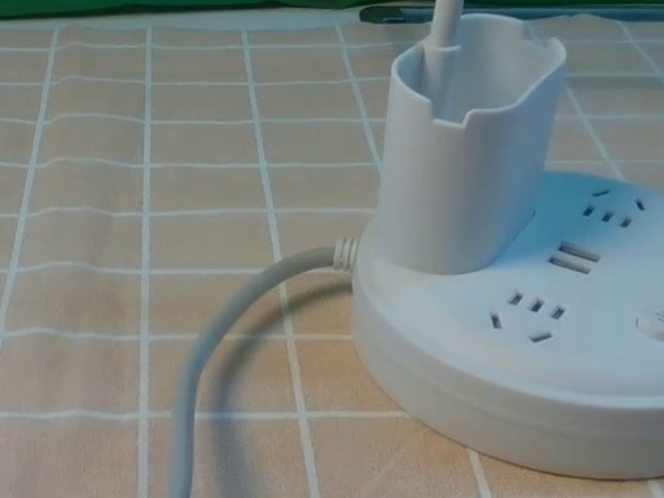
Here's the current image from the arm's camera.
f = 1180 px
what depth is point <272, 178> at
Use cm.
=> I'd estimate 47.4 cm.
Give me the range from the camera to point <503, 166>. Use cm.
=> 35.7 cm or so.
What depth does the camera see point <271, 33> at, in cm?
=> I'd estimate 59.2 cm.
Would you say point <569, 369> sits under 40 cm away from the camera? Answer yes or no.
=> Yes.
